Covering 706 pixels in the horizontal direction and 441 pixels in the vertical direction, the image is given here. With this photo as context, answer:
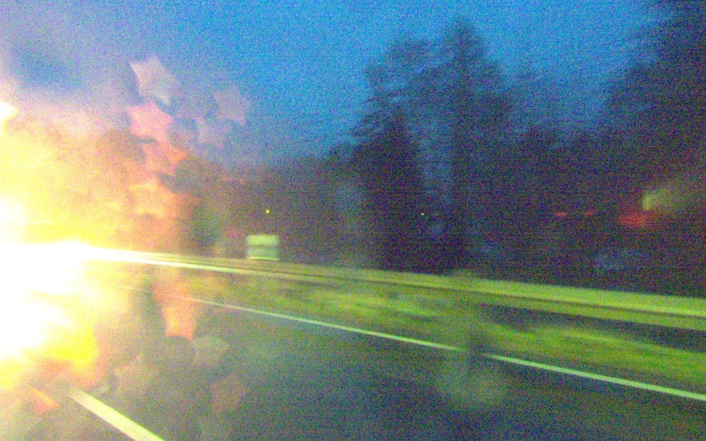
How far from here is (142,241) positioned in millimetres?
48826

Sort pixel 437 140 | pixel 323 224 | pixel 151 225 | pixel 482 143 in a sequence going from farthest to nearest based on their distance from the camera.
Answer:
pixel 323 224
pixel 151 225
pixel 437 140
pixel 482 143

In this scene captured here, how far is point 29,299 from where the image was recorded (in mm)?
9663

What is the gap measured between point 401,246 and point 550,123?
125 feet

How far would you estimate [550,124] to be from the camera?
27.0 metres

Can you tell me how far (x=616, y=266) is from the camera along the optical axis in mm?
34333

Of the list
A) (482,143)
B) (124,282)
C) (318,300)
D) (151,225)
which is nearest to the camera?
(124,282)

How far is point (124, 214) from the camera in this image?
162 ft

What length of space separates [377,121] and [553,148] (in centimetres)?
3173

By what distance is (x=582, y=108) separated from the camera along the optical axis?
35.4 metres

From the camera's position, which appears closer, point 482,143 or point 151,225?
point 482,143

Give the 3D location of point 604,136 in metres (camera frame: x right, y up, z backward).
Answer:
(17.82, 5.77, -34.03)

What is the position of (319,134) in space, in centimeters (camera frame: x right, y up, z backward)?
(-16, 41, -247)

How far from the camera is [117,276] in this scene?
1439 cm

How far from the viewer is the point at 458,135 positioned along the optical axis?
153ft

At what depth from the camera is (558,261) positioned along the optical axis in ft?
94.1

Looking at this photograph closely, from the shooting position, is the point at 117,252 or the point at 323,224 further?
the point at 323,224

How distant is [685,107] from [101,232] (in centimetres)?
5580

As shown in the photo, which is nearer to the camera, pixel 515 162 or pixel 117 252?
pixel 117 252

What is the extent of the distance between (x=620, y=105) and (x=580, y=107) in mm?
4843

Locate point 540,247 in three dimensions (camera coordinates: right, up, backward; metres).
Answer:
(9.53, -1.32, -24.67)

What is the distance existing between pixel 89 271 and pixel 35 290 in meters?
0.95

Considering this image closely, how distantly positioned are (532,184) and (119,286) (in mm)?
22615
